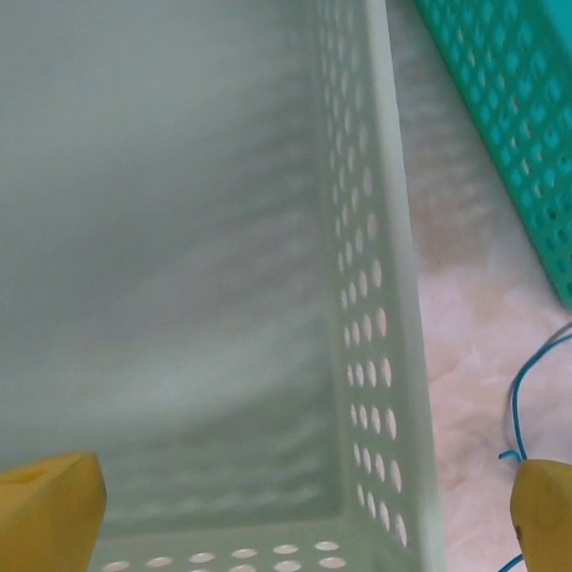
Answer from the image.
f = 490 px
### Rotate the picture 90 degrees clockwise: which edge, bottom or top, is the light green basket at (170, 285) now closer to?
Top

### If a curtain were drawn across the photo starting from the right edge, would the light green basket at (170, 285) be hidden before the centre is?
No

